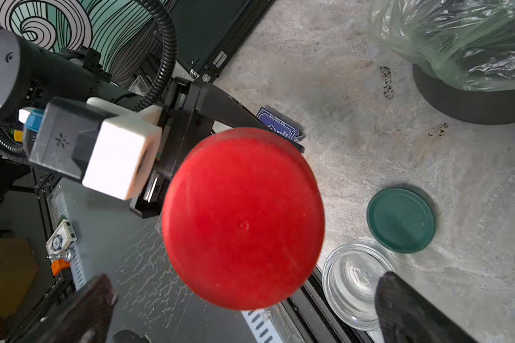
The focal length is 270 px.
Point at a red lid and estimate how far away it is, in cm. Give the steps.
Location: (243, 209)
Opposite edges: (165, 240), (320, 199)
Size in the image = √((320 − 165)² + (240 − 199)²) = 160 px
Real size ≈ 6.0 cm
Distance from the camera = focal length × real size ÷ size in the image = 270 × 6.0 ÷ 160 = 10.1 cm
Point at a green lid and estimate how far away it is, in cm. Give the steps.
Location: (398, 213)
Opposite edges: (379, 241), (422, 198)
Size in the image = √((422 − 379)² + (241 − 198)²) = 61 px
Real size ≈ 7.8 cm
Distance from the camera = focal length × real size ÷ size in the image = 270 × 7.8 ÷ 61 = 34.5 cm
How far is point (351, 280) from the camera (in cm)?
38.6
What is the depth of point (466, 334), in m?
0.066
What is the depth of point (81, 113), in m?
0.117
